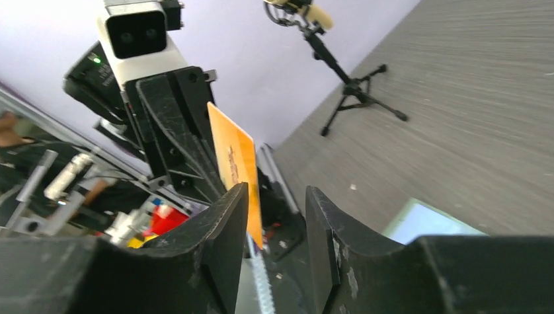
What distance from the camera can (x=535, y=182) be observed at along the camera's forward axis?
28.1 cm

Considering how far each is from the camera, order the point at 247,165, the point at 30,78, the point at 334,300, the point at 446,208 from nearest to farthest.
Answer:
1. the point at 334,300
2. the point at 247,165
3. the point at 446,208
4. the point at 30,78

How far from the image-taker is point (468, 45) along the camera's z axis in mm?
471

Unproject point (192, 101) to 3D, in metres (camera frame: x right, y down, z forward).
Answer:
(-0.067, -0.044, 0.226)

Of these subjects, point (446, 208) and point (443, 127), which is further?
point (443, 127)

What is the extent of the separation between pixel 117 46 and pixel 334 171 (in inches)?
15.86

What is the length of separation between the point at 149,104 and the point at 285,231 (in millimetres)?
360

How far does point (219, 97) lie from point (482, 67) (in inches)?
22.17

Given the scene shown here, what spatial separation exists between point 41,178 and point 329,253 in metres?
0.717

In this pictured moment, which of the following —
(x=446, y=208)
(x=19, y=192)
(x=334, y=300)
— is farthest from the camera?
(x=19, y=192)

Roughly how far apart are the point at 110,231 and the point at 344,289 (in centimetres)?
154.1

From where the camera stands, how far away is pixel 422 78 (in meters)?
0.505

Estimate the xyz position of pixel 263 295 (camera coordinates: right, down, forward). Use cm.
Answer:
(-2.2, 22.3, 45.6)

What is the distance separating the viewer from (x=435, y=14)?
1.963 feet

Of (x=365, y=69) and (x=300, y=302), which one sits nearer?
(x=300, y=302)

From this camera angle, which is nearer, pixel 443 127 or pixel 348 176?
pixel 443 127

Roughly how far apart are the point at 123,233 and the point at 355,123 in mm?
1162

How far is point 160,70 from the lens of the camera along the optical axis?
0.761 ft

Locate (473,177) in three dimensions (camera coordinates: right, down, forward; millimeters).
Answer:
(230, 24, 329)

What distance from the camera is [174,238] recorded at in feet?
0.252

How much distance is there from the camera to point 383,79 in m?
0.594

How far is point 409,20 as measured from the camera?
66.6cm

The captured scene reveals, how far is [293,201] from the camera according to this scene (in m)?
0.561
